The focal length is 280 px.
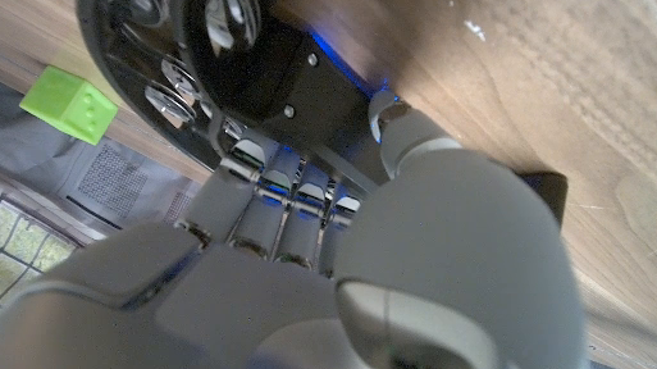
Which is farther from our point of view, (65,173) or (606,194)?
(65,173)

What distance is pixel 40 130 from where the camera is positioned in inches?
22.45

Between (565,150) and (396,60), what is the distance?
83 mm

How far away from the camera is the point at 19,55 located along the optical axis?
13.19 inches

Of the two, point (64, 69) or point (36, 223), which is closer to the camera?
point (64, 69)

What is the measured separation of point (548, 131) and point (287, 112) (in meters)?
0.11

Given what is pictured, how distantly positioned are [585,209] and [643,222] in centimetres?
2.3

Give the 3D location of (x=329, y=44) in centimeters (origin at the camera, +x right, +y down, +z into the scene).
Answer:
(0.0, -5.5, 12.3)

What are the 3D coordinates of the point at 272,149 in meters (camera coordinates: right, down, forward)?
(-0.022, -0.013, 0.112)

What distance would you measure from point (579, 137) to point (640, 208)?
6.1 cm

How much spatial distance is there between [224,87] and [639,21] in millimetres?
122

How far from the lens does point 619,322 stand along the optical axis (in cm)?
32.2

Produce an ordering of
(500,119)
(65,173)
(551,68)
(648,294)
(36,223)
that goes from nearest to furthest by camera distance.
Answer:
(551,68), (500,119), (648,294), (36,223), (65,173)

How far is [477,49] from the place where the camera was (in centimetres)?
10.3

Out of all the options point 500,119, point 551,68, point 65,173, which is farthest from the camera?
point 65,173

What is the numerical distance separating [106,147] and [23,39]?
1.312 feet

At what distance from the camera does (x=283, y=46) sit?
117mm

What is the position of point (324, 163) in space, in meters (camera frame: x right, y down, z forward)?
(-0.002, -0.008, 0.117)

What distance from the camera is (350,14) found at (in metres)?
0.11

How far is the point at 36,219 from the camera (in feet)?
1.73

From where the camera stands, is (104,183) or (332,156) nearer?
(332,156)

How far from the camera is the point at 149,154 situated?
60.4cm

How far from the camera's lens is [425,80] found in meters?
0.12
